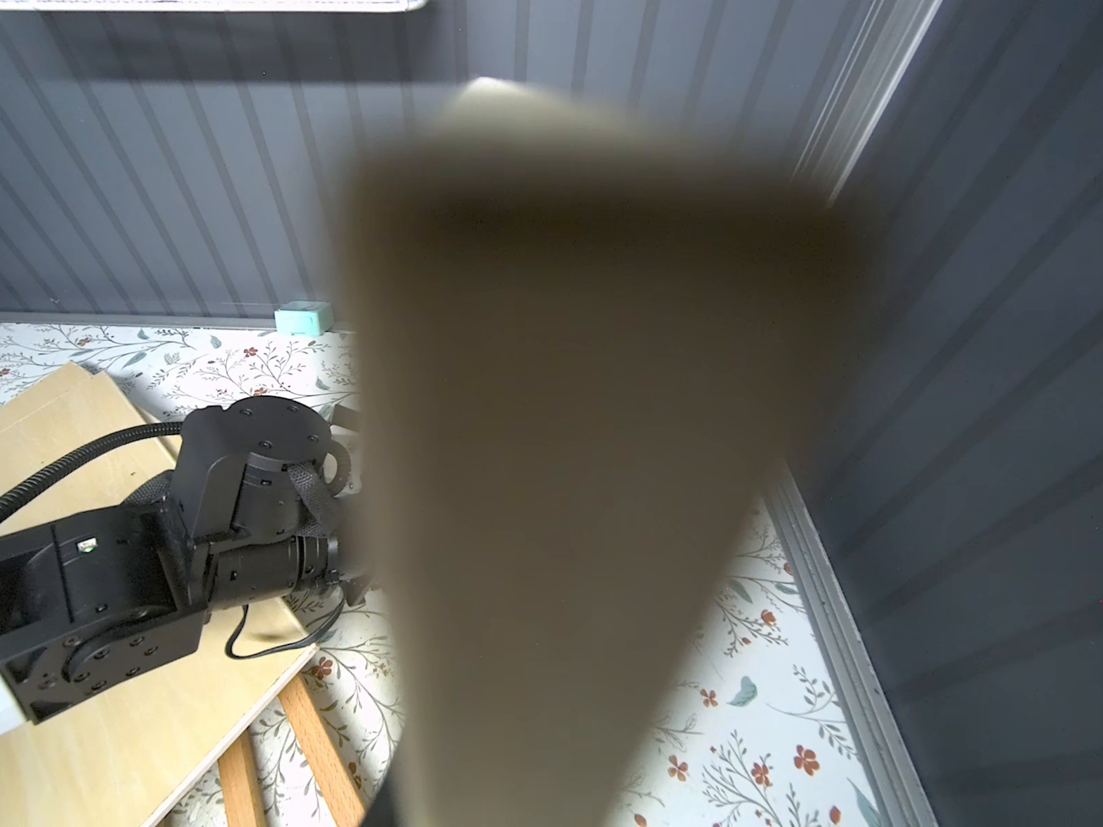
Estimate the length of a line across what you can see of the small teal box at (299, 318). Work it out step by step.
Real size ~ 7.3 cm
Opposite edges: (275, 318), (333, 318)
Size in the image = 333 - 275 = 58 px
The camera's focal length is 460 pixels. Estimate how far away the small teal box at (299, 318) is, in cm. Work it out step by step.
Distance from the camera = focal length * real size / size in the image = 460 * 7.3 / 58 = 57.9 cm
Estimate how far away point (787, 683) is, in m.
0.366
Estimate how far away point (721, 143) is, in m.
0.471
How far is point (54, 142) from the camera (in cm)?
51.6
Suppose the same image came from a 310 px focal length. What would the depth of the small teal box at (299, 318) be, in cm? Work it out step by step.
Distance from the camera = focal length * real size / size in the image = 310 * 7.3 / 58 = 39.0 cm
